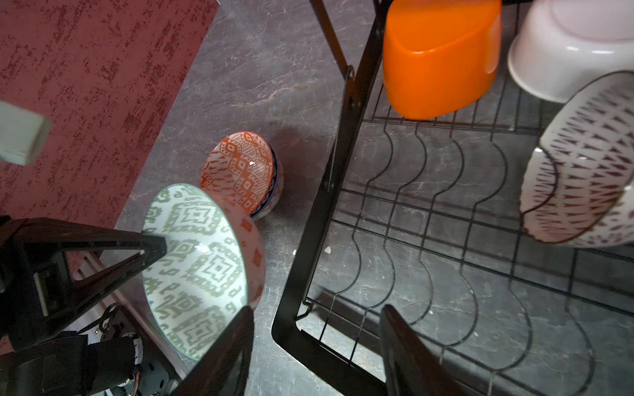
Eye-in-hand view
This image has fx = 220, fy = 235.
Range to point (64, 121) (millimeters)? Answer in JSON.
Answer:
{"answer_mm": 447}
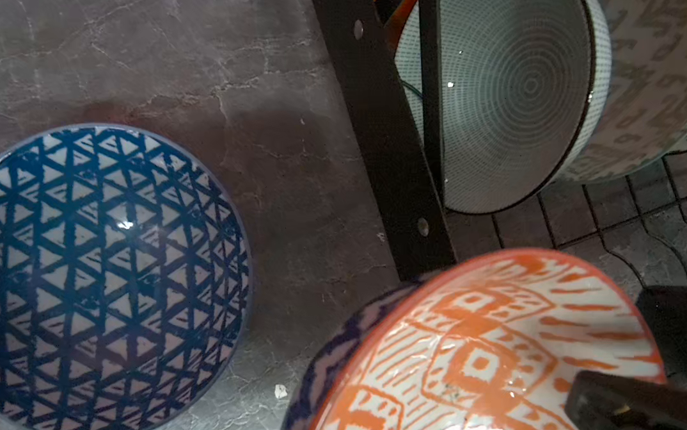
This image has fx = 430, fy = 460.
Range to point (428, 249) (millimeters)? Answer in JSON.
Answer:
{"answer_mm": 208}
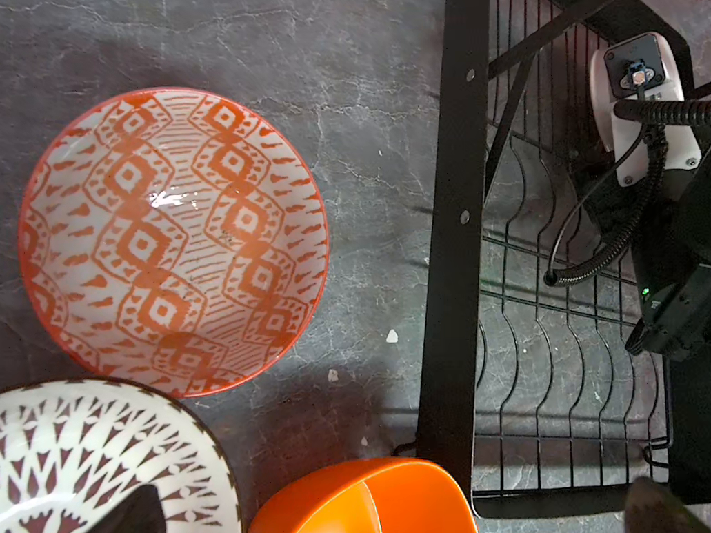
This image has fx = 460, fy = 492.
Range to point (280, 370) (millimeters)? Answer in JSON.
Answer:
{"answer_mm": 278}
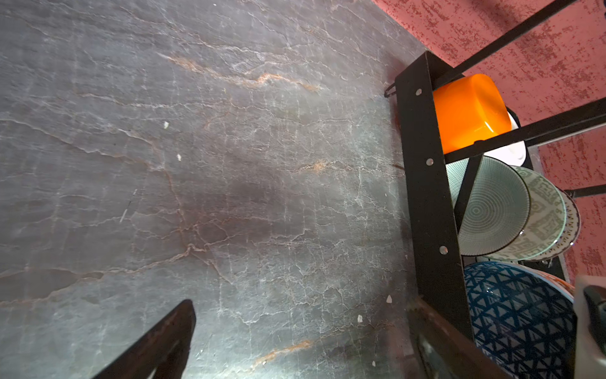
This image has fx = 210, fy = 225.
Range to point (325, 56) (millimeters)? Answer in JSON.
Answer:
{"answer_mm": 301}
